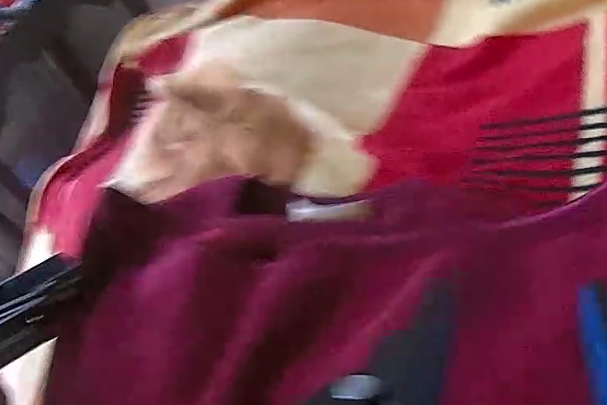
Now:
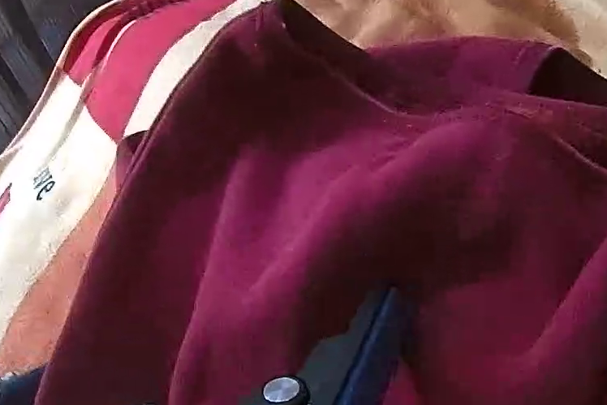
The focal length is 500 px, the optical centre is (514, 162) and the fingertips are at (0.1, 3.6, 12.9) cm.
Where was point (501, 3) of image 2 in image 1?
[259, 132]
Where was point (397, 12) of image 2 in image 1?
[206, 153]
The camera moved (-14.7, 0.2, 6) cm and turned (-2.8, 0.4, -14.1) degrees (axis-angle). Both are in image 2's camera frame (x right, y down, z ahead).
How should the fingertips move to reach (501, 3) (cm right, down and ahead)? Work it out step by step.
Match in image 1: (259, 132)
Lens distortion: too large to triangulate
Depth by eye ≈ 22.5 cm
Right of the camera ≈ -0.6 cm
Down from the camera ≈ -7.4 cm
Offset = (right, down, depth) - fingertips = (-0.6, -7.4, 22.5) - (0.1, 3.6, 12.9) = (-0.7, -11.0, 9.6) cm
Between the fingers? no
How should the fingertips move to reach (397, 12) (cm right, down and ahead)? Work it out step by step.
Match in image 1: (206, 153)
Lens distortion: too large to triangulate
Depth by eye ≈ 22.9 cm
Right of the camera ≈ -5.7 cm
Down from the camera ≈ -7.3 cm
Offset = (right, down, depth) - fingertips = (-5.7, -7.3, 22.9) - (0.1, 3.6, 12.9) = (-5.8, -10.9, 10.0) cm
Between the fingers? no
